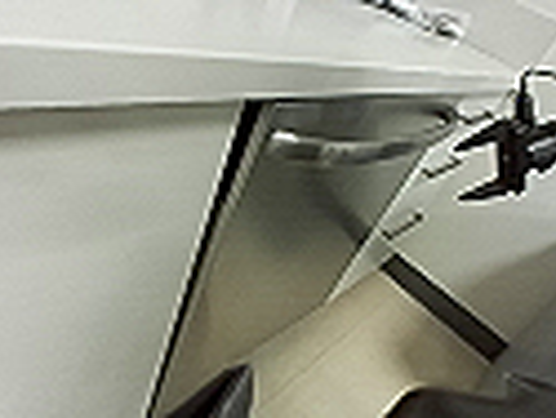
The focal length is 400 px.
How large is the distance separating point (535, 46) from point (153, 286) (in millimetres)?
1224

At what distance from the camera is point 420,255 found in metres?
1.491

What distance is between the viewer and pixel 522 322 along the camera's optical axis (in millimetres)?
1307

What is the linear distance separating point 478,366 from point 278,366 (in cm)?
73.8

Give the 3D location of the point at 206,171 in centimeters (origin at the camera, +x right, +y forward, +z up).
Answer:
(-7.5, 43.8, 4.0)

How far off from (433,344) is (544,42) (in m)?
1.017

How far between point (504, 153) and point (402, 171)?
313 mm

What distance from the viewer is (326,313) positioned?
134.6cm

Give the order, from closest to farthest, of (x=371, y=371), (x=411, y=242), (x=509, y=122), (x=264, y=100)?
(x=264, y=100), (x=509, y=122), (x=371, y=371), (x=411, y=242)

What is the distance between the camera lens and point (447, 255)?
1.426 m

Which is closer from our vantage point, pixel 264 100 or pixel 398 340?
pixel 264 100

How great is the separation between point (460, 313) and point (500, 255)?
261mm

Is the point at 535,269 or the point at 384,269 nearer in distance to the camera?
the point at 535,269

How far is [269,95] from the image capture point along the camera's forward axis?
1.241 feet

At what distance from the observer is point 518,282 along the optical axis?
4.239 ft

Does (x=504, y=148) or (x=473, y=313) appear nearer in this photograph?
(x=504, y=148)

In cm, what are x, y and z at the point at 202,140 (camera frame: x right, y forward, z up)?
(-7.4, 40.5, 6.8)

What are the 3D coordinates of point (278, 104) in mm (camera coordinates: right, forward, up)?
(1, 410, 106)

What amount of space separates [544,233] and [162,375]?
1.168 metres

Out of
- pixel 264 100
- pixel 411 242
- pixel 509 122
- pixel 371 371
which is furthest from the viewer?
pixel 411 242

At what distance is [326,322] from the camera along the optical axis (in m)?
1.314

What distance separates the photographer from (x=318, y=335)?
1260mm

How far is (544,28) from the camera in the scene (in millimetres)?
1095
